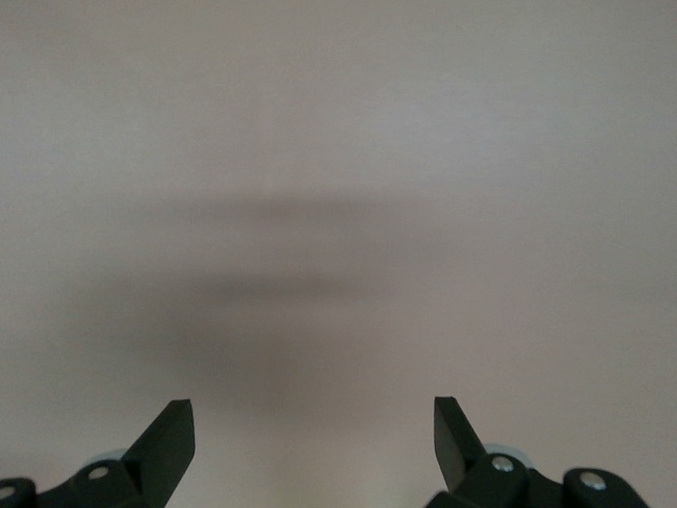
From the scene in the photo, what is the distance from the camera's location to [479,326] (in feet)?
1.700

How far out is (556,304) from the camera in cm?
50.1

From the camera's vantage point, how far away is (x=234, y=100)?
1.609 ft

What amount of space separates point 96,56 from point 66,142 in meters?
0.116

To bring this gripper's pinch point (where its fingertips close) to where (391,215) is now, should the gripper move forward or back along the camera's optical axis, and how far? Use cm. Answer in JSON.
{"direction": "forward", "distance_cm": 33.6}

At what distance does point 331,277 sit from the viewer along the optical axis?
0.526 metres

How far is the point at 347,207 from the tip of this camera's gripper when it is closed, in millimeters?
361

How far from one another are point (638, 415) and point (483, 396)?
195 mm

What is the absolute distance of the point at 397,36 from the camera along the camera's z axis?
17.91 inches

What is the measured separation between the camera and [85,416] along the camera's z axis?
2.034 ft

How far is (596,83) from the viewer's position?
0.443 metres

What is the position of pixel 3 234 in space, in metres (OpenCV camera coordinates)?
(-0.472, -0.030, 0.567)

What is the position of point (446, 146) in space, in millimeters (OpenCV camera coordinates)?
(123, -127, 475)

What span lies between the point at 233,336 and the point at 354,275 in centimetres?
19.0

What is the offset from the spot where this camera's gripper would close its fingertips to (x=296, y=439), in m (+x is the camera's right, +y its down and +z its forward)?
(-0.053, 0.205, 0.422)

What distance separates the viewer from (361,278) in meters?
0.522

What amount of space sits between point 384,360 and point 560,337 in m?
0.222

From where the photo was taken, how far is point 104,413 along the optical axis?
2.015 ft

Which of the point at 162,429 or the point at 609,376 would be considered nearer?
the point at 162,429

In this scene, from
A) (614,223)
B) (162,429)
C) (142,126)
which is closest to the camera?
(162,429)

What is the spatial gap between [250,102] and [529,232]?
1.207ft

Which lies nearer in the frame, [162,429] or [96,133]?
[162,429]

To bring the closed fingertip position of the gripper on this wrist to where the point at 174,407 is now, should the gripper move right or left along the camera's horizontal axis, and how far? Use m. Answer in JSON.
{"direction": "left", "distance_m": 0.047}

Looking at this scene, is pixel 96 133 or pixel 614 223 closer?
pixel 614 223

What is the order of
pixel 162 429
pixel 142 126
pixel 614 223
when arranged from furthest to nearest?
pixel 142 126 → pixel 614 223 → pixel 162 429

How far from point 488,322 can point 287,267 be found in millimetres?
265

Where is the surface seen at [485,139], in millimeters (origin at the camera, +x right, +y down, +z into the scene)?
(165, -134, 468)
